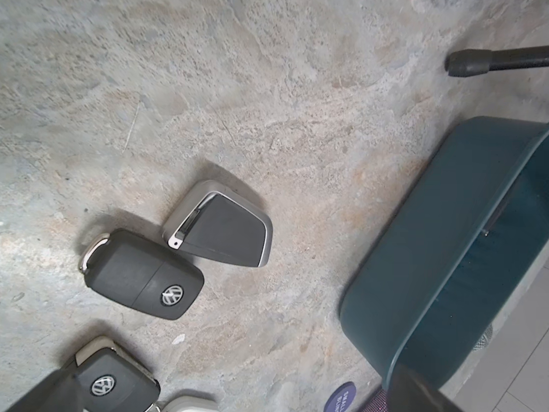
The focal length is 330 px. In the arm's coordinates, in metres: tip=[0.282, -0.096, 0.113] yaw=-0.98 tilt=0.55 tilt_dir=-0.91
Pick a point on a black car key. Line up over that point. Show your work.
Black car key: at (137, 272)
Going straight down, the gripper lands at: (138, 227)
Gap right in the image ≈ -0.005 m
Gap up in the image ≈ -0.018 m
Image right, in the arm's axes = (cos(yaw), sin(yaw)) = (cos(-0.98), sin(-0.98)) = (0.557, -0.830)
Image up, in the arm's axes = (-sin(yaw), cos(yaw)) = (0.830, 0.557)
Move = gap right × image right + gap up × image up = -0.005 × (0.557, -0.830) + (-0.018) × (0.830, 0.557) = (-0.018, -0.006) m
Target = tip + move = (0.282, -0.096) + (-0.018, -0.006) = (0.264, -0.102) m
Distance to move = √((-0.018)² + (-0.006)²) = 0.019 m
Lined up already (within 0.02 m)? 0.019 < 0.02, so yes
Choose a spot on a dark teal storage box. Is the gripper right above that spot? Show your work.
Dark teal storage box: at (476, 220)
Going straight down, the gripper lands at: (138, 227)
Gap right in the image ≈ 0.218 m
Gap up in the image ≈ -0.031 m (measured in the arm's xy plane; from this camera angle, the point appears above the landing spot)
Image right, in the arm's axes = (cos(yaw), sin(yaw)) = (cos(-0.98), sin(-0.98)) = (0.557, -0.830)
Image up, in the arm's axes = (-sin(yaw), cos(yaw)) = (0.830, 0.557)
Move = gap right × image right + gap up × image up = 0.218 × (0.557, -0.830) + (-0.031) × (0.830, 0.557) = (0.096, -0.198) m
Target = tip + move = (0.282, -0.096) + (0.096, -0.198) = (0.378, -0.294) m
Distance to move = √(0.096² + (-0.198)²) = 0.220 m
Lined up (within 0.02 m)? 0.220 ≥ 0.02, so no
